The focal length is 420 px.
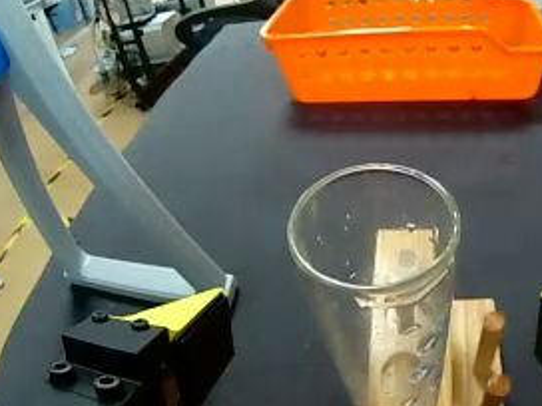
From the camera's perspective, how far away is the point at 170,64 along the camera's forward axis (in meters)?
2.34

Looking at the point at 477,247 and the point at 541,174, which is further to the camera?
the point at 541,174

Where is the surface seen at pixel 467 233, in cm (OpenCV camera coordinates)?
(14.0, 2.5, 28.2)

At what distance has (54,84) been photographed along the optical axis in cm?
19.2

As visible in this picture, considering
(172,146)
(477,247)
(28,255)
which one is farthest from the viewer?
(28,255)

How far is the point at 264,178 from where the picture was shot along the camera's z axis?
0.38 m

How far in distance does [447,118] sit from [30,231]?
1.92 meters

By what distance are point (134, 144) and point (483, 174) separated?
14.95 inches

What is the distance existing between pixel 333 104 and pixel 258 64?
16.1 centimetres

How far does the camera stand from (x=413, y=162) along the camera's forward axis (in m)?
0.35

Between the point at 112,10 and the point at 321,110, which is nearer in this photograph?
the point at 321,110

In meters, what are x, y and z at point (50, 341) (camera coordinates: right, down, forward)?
(-0.193, 0.120, 0.313)

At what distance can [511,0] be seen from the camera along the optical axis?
38.9cm

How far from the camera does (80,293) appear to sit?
0.34 meters

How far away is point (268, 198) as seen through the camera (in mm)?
364

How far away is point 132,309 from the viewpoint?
0.32 meters

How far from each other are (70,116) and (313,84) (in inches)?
11.05

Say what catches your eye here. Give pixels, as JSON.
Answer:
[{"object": "tube", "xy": [377, 239]}]
